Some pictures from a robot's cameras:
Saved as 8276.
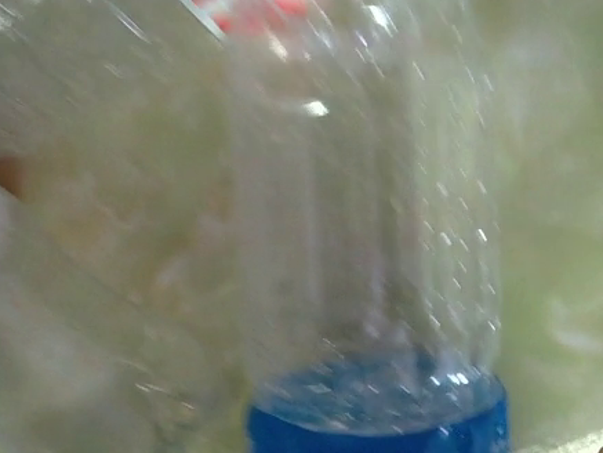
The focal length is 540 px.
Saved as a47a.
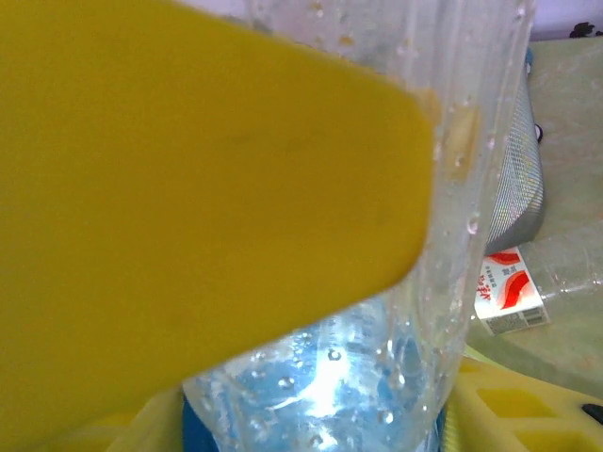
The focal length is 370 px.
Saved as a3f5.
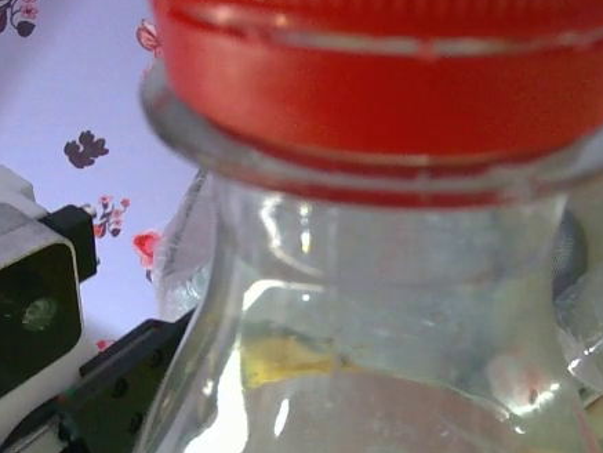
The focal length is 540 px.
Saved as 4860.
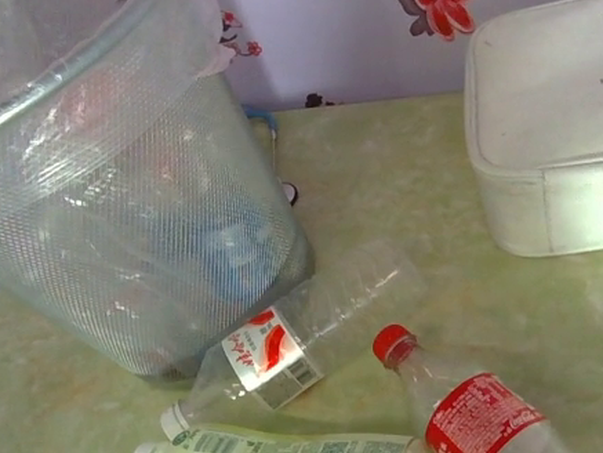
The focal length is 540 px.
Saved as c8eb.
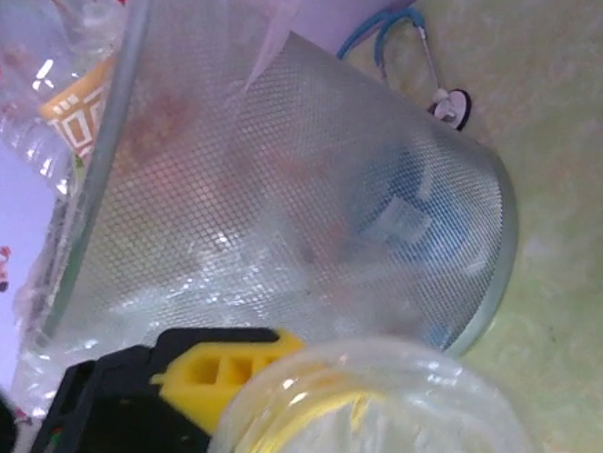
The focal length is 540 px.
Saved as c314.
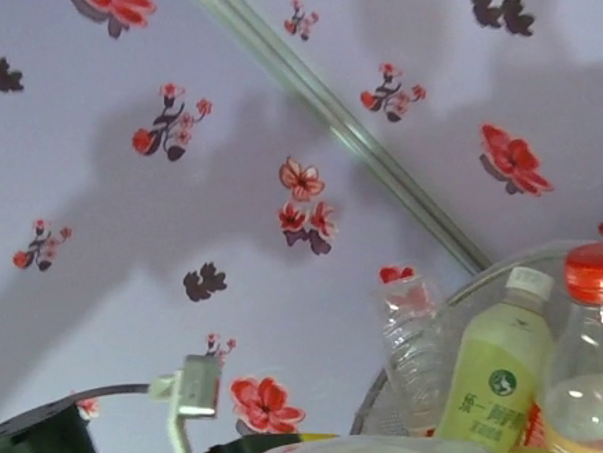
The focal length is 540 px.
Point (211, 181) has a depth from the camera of 73.6 cm.
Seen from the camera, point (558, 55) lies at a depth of 50.1 cm.
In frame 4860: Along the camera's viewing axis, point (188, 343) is 42.6 cm out.
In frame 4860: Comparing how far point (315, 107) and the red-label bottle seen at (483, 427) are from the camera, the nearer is the red-label bottle seen at (483, 427).
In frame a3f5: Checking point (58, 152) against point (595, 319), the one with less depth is point (595, 319).
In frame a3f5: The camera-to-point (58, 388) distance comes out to 17.2 cm.
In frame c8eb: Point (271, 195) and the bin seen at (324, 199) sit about 3.3 cm from each other.
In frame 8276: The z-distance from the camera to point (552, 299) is 14.7 cm.
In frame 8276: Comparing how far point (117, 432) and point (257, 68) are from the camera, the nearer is point (257, 68).
